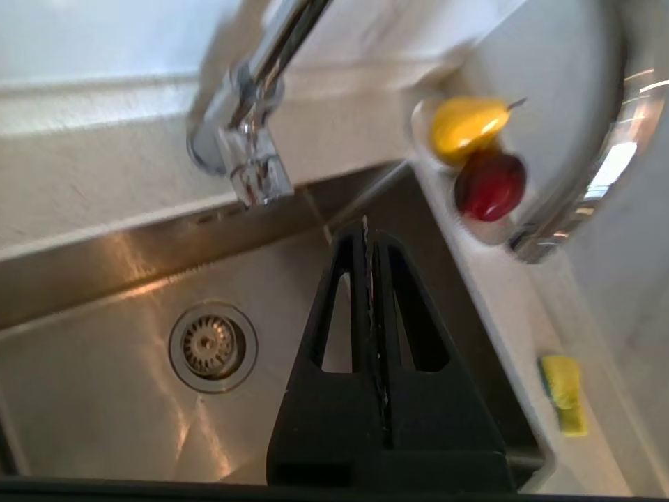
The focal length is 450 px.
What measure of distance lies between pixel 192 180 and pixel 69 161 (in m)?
0.098

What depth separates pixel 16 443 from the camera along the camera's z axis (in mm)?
444

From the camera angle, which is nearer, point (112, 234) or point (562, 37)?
point (112, 234)

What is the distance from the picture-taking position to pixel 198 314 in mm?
590

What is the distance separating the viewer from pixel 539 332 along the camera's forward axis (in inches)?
23.13

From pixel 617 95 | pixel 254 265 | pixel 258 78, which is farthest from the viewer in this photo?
pixel 254 265

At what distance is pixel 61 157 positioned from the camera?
1.139ft

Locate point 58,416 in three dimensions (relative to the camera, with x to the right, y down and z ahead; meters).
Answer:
(-0.299, 0.179, 0.472)

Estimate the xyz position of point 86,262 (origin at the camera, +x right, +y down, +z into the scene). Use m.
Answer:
(-0.222, 0.010, 0.394)

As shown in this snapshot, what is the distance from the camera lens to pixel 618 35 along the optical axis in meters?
0.465

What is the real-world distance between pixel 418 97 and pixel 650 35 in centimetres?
24.8

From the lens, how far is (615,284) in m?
0.537

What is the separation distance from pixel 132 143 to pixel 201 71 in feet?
0.280

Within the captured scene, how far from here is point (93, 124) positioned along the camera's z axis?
0.365 meters

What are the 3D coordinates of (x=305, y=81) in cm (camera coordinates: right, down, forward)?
(-3.0, -17.5, 46.7)

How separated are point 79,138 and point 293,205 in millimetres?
241

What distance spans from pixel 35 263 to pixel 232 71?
8.40 inches

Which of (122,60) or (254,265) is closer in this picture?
(122,60)

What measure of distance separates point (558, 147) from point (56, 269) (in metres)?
0.550

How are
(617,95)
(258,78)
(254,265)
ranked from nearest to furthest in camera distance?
(258,78), (617,95), (254,265)

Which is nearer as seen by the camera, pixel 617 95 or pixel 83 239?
pixel 83 239

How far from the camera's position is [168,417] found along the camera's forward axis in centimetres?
52.9

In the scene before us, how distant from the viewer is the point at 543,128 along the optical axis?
55.2 centimetres
